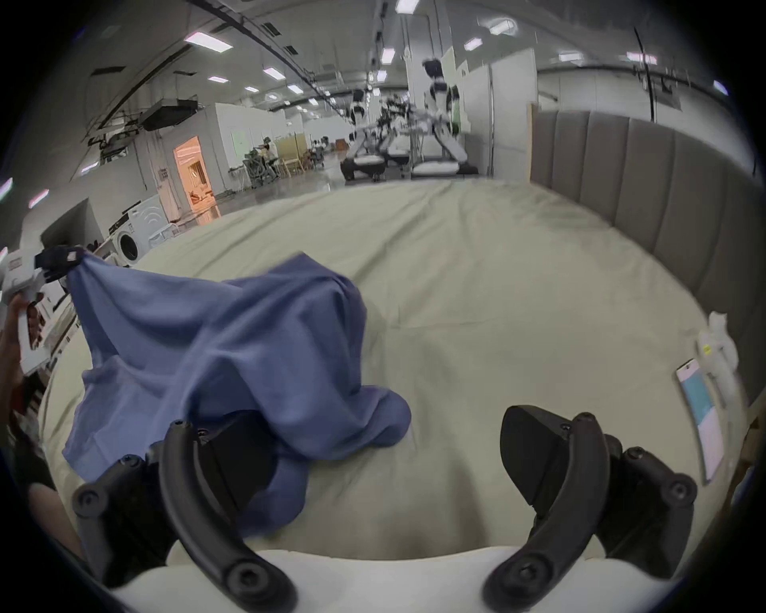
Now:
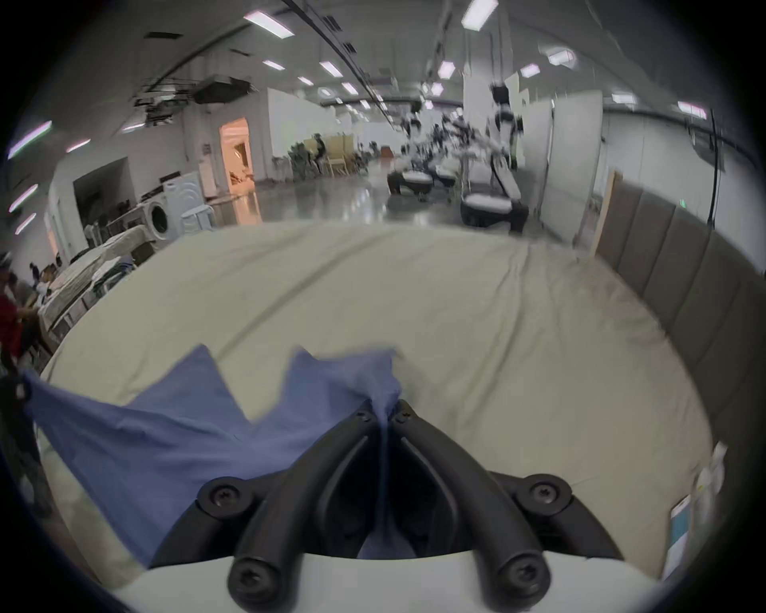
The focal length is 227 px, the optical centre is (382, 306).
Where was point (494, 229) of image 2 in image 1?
hidden
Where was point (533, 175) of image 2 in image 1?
[480, 137]
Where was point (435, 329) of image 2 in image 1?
[335, 238]
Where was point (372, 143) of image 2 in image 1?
[324, 137]
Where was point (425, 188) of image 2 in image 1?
[379, 169]
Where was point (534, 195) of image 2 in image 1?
[484, 156]
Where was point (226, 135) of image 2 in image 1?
[180, 156]
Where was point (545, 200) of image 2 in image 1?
[495, 159]
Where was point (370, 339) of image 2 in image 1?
[282, 253]
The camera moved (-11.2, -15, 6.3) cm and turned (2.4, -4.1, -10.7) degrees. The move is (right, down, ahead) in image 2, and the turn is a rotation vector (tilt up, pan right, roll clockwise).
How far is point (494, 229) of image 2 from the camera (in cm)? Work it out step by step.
Same point in image 1: hidden, so can't triangulate
Estimated depth ≈ 202.6 cm
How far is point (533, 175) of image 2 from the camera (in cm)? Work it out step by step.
Same point in image 1: (480, 137)
Lens distortion: too large to triangulate
Estimated depth ≈ 243.1 cm
